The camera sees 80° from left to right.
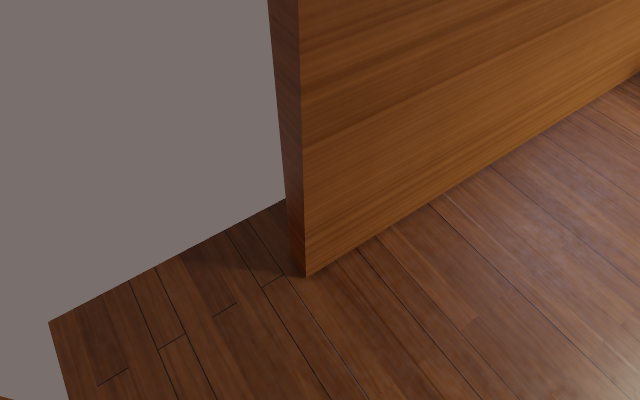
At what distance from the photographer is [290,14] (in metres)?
0.844

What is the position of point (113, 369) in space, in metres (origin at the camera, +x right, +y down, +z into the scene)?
(-0.885, 0.727, 1.633)

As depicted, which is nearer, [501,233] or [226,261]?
[226,261]

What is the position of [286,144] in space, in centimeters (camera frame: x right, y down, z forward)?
(-11.0, -18.2, 124.9)

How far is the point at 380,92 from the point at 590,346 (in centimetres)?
153.8

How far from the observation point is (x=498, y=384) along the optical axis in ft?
5.330

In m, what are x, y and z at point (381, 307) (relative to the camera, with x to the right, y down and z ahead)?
(0.293, 0.512, 1.814)

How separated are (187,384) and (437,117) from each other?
1.511m

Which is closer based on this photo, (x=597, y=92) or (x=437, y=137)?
(x=437, y=137)

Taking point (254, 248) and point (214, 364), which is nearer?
point (214, 364)

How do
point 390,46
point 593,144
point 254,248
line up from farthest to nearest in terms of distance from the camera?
point 593,144 > point 254,248 > point 390,46

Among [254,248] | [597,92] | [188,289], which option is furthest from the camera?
[597,92]

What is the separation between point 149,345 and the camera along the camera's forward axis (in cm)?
169.4

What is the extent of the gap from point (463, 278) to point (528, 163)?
3.178 ft

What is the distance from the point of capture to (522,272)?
193.5 centimetres

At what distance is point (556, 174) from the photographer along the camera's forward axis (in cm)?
232.5

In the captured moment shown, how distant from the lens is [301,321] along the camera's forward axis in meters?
1.768

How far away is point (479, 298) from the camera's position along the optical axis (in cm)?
185.0

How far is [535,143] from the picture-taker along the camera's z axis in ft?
8.133

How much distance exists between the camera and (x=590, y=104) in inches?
107.04

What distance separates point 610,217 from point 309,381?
1885mm

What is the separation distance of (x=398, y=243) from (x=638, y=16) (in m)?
1.804

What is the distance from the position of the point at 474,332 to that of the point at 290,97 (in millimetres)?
1385
